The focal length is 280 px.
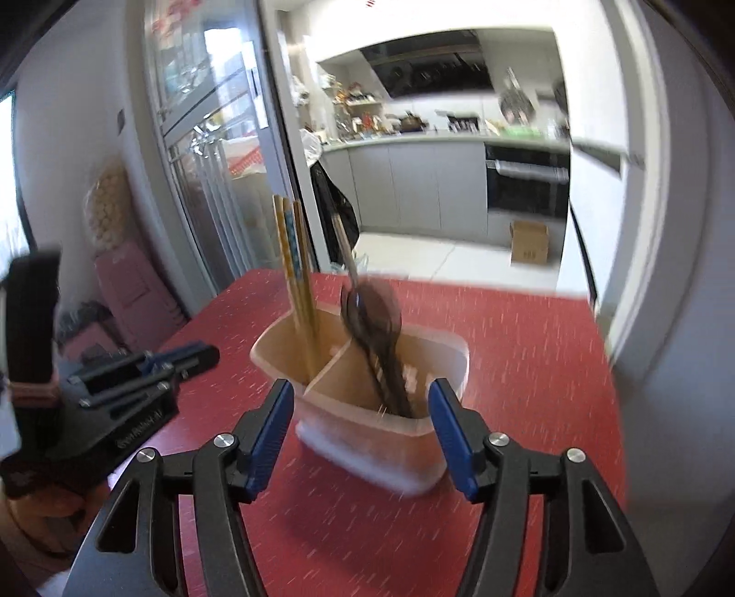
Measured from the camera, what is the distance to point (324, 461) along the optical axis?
0.836 ft

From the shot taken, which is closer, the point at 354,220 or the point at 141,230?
the point at 354,220

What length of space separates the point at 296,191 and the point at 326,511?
0.564m

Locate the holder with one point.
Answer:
[368, 413]

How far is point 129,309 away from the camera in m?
1.085

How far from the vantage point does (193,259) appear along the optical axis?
3.405 ft

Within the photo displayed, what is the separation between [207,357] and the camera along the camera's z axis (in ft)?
0.579

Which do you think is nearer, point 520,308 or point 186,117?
point 520,308

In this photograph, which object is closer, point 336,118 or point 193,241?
point 193,241

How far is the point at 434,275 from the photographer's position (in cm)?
158.5

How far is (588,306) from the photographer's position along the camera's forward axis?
355 millimetres

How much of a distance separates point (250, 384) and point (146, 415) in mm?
269

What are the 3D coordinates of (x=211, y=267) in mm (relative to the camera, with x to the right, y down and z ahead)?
(-622, -192, 1059)

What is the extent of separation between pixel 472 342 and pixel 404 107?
7.558 feet

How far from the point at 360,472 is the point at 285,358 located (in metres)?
0.123

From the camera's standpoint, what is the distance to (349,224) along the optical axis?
3.256 feet

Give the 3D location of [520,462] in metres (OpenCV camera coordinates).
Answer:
(0.046, 0.043, 0.064)

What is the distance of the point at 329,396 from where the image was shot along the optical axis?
19.0cm
